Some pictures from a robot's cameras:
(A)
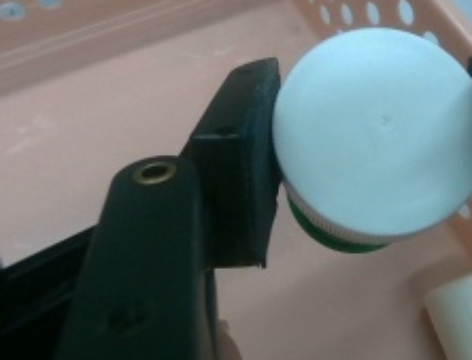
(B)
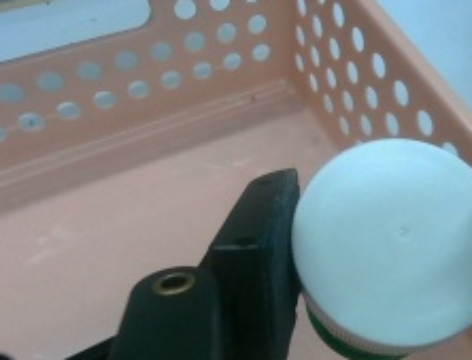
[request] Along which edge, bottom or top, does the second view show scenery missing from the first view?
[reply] top
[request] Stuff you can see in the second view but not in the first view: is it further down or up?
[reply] up
